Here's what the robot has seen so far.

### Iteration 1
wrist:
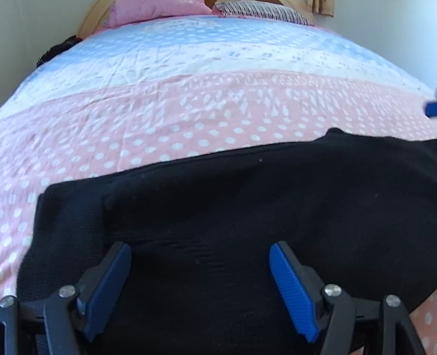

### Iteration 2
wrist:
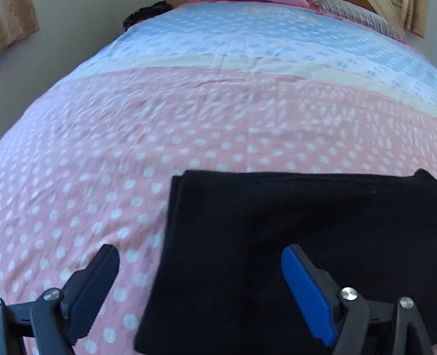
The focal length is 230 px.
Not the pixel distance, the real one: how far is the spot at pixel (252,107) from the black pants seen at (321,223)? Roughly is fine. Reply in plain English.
I get 17 centimetres.
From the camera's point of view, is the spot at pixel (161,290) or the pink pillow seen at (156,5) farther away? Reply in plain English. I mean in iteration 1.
The pink pillow seen at (156,5) is farther.
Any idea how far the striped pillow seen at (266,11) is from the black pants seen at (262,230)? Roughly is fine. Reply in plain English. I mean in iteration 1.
I get 160 centimetres.
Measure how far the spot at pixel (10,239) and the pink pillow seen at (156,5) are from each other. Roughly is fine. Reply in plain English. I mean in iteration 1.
It comes to 137 centimetres.
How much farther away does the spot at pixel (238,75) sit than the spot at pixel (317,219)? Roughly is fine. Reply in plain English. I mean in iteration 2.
Estimated 18 centimetres.
